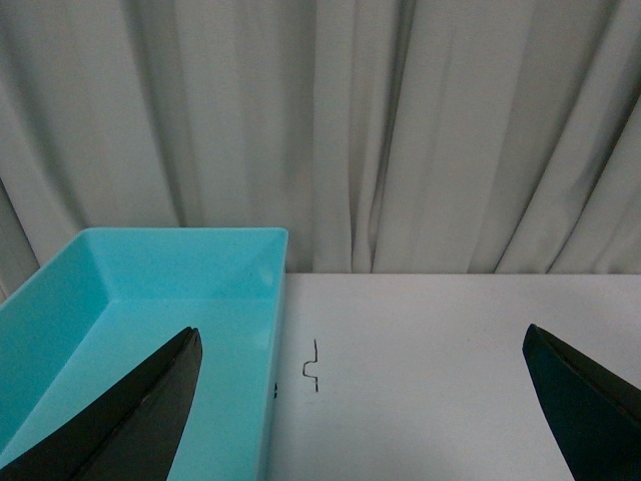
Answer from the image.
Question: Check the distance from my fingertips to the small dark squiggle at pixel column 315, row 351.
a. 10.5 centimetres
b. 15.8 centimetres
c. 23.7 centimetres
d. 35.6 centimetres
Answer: d

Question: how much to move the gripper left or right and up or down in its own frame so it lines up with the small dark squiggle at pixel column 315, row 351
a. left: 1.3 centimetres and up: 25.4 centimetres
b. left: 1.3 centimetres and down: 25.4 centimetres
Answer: b

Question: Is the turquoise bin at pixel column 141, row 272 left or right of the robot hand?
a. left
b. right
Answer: a

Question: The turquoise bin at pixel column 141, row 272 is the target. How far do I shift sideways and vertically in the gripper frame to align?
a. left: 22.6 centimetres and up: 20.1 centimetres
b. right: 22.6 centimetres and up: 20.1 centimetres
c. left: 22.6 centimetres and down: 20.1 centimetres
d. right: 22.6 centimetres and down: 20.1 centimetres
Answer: c

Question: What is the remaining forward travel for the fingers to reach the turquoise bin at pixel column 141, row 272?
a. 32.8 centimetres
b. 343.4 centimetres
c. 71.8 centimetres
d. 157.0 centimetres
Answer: a

